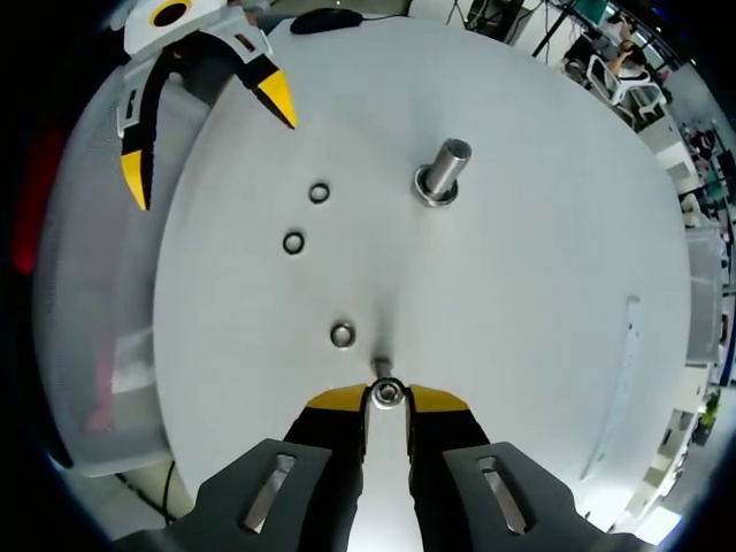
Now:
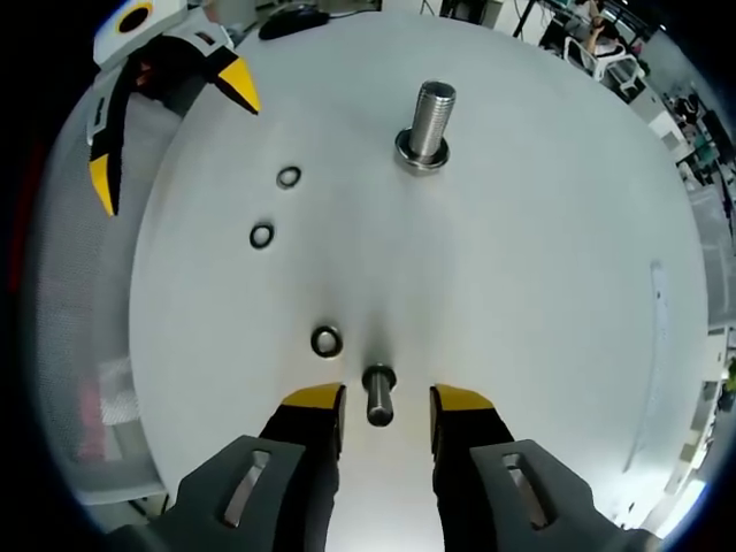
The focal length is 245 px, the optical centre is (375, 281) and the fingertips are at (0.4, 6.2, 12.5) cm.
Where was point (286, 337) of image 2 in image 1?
[308, 330]
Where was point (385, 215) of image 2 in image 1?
[399, 240]
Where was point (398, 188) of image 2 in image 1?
[412, 217]
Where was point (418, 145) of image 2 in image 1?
[432, 185]
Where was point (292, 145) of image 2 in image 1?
[323, 160]
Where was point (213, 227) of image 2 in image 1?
[245, 228]
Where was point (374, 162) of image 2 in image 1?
[393, 191]
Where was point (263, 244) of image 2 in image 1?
[295, 250]
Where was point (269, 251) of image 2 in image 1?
[298, 257]
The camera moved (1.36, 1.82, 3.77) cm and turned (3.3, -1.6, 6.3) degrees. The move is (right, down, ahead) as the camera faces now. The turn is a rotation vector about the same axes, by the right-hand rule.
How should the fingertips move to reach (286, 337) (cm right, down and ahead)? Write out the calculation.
Match in image 1: (308, 330)
Lens distortion: too large to triangulate
Estimated depth ≈ 13.9 cm
Right of the camera ≈ -5.4 cm
Down from the camera ≈ 3.4 cm
From the fingertips = (right, down, depth) - fingertips = (-5.4, 3.4, 13.9) - (0.4, 6.2, 12.5) = (-5.8, -2.8, 1.4) cm
If I closed now, would that point be between the fingertips? no
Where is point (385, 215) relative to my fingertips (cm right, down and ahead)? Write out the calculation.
Match in image 1: (399, 240)
Lens distortion: small
Corrected for the turn = (399, 240) rotated by (-3.3, 1.6, -6.3) degrees = (402, 252)
Disparity in y = 252 - 215 = 37 px
Pixels from centre = 252 - 281 = -29 px
Depth = (focal length * move down - pixels from centre * move ahead) / disparity = (245 * 1.82 - (-29) * 3.77) / 37 = (445.9 - (-109.33)) / 37 = 555.23 / 37 = 15.0 cm
Right of the camera = (x - centre x) * depth / focal length = (385 - 375) * 15.0 / 245 = 0.6 cm
Down from the camera = (y - centre y) * depth / focal length = (215 - 281) * 15.0 / 245 = -4.0 cm
From the fingertips = (right, down, depth) - fingertips = (0.6, -4.0, 15.0) - (0.4, 6.2, 12.5) = (0.2, -10.2, 2.5) cm
If I closed now, would that point be between the fingertips? no
